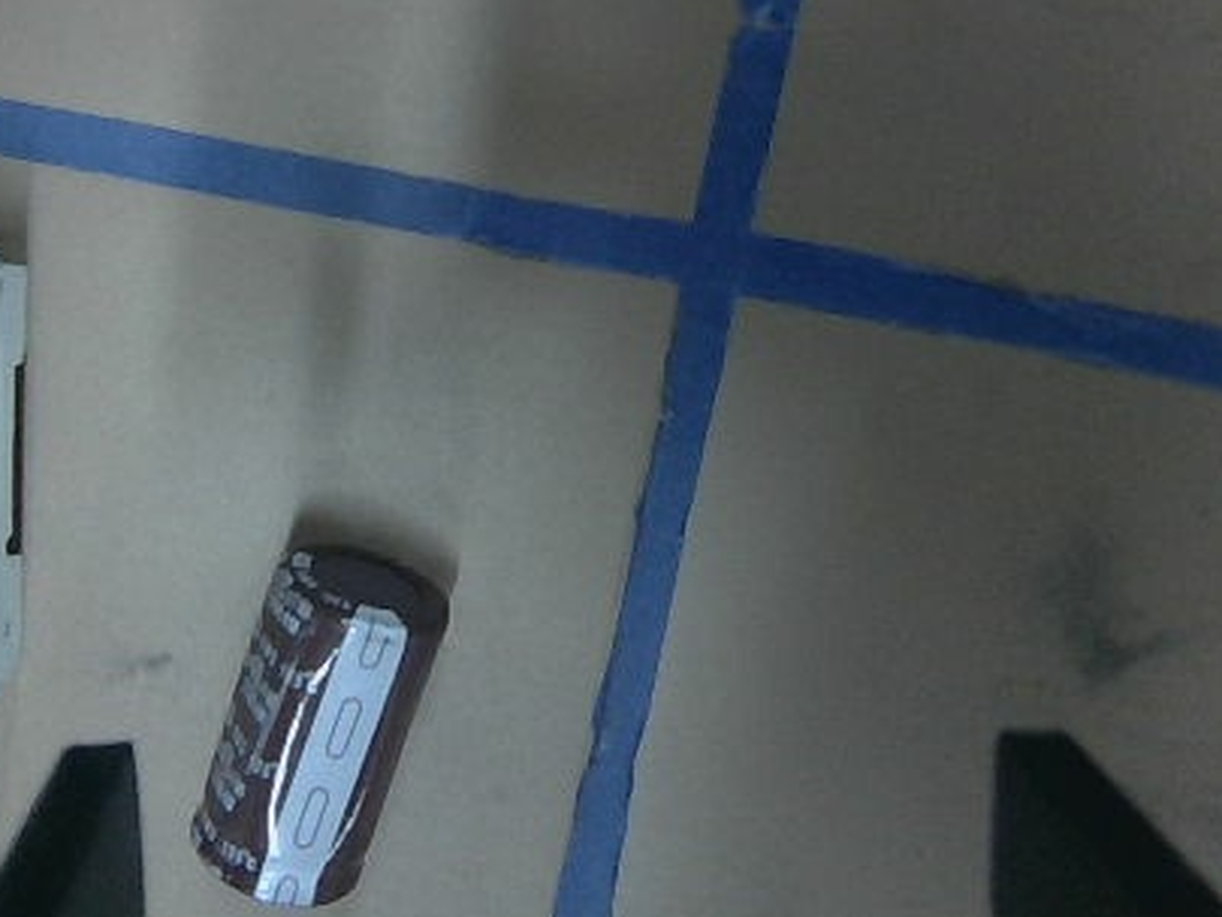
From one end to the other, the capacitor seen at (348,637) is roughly 5.7 cm.
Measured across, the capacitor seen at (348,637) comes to 2.8 cm.
